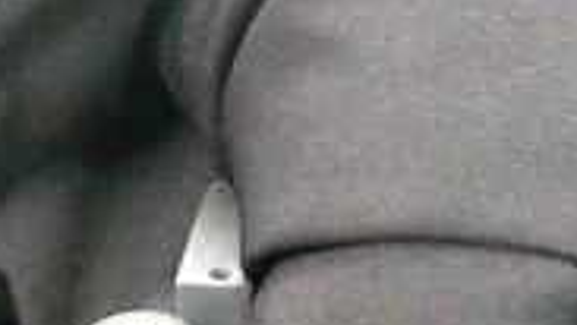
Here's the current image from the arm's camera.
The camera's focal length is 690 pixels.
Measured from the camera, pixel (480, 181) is 0.078 meters away.
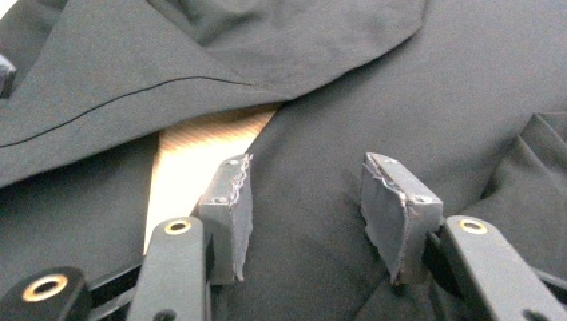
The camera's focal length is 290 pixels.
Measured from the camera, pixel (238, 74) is 0.148 meters away.
